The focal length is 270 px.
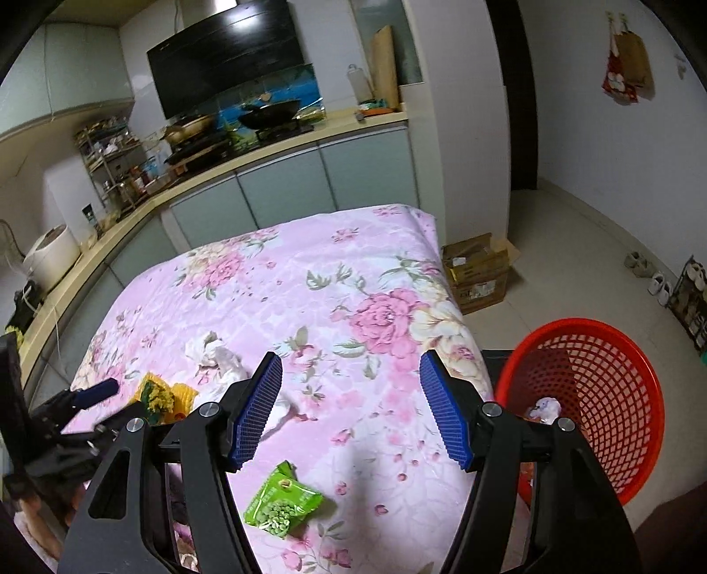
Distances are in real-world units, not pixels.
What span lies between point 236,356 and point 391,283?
190 millimetres

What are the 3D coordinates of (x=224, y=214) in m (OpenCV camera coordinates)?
(-0.564, -0.335, 1.086)

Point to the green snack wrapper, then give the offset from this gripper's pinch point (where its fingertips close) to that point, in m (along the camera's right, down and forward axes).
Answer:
[282,504], offset (-0.046, 0.106, 0.005)

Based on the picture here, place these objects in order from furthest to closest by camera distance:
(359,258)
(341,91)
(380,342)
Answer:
(341,91) → (359,258) → (380,342)

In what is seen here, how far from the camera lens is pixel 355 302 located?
293mm

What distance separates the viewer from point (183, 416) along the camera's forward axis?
0.211m

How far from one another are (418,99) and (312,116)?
767mm

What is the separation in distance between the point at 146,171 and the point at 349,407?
171.6cm

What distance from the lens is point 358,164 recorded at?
41.71 inches

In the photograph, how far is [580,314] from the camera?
0.893m

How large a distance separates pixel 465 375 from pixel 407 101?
3.514 ft

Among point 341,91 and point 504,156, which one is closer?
point 504,156

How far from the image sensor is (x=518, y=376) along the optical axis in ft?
0.749

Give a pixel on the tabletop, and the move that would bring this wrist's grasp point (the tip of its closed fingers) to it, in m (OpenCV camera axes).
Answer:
(353, 273), offset (0.002, -0.057, 0.204)

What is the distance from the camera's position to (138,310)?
397mm

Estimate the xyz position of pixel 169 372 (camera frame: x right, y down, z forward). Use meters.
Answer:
(-0.228, 0.104, 0.275)

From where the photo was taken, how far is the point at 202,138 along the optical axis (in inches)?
39.60

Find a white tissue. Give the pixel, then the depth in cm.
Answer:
[216,353], 22.2 cm

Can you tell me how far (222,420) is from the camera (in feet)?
0.228

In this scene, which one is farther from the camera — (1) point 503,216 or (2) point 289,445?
(1) point 503,216

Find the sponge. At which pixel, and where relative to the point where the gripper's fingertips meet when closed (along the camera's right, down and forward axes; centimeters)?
[163,397], offset (-17.3, 6.2, 6.3)

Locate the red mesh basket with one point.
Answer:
(618,397)

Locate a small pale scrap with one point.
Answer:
(544,409)
